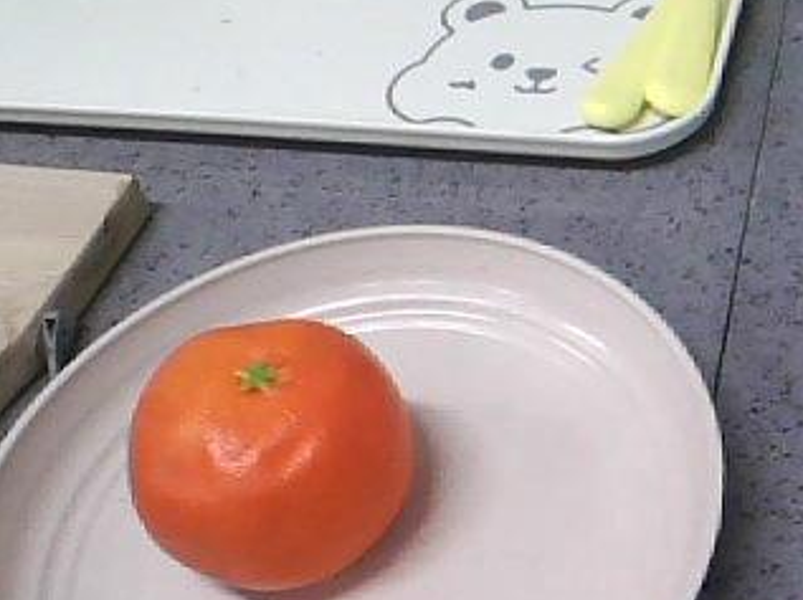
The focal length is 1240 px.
After the wrist spins the camera 180 degrees about its viewing axis, where does the orange at (269,459) appear, right or left?
right
Of the right or left border of the picture, which does the orange at (269,459) sit nearer to?
left
